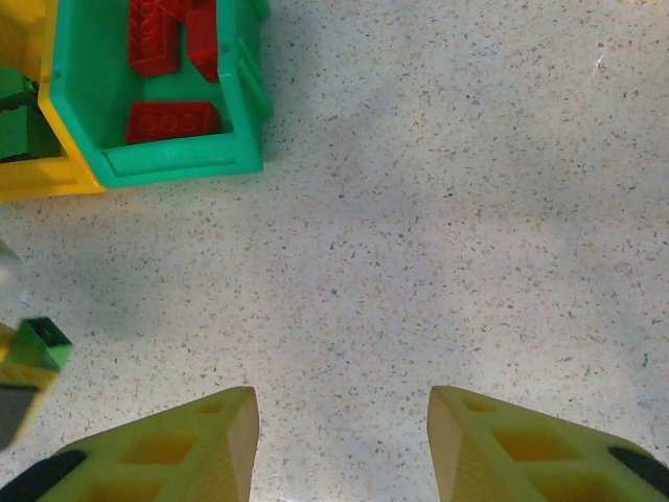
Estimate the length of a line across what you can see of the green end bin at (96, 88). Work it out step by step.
True size ~ 13.2 cm
Opposite edges: (51, 94), (266, 94)
Size in the image = 266 - 51 = 215 px
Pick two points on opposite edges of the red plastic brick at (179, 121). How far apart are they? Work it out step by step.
True size ~ 6.7 cm
Opposite edges: (129, 123), (220, 120)
Size in the image = sqrt((220 - 129)**2 + (123 - 120)**2) = 91 px
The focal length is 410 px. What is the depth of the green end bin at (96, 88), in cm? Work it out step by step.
Distance from the camera = focal length * true size / size in the image = 410 * 13.2 / 215 = 25.2 cm
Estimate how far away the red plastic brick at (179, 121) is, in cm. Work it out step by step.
Distance from the camera = focal length * true size / size in the image = 410 * 6.7 / 91 = 30.2 cm
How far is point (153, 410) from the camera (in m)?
0.290
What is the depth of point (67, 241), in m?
0.328
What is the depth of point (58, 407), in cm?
30.4
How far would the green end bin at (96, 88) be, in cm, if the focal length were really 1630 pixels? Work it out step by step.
Distance from the camera = focal length * true size / size in the image = 1630 * 13.2 / 215 = 100.1 cm
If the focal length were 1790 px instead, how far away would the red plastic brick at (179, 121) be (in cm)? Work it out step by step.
Distance from the camera = focal length * true size / size in the image = 1790 * 6.7 / 91 = 131.8 cm
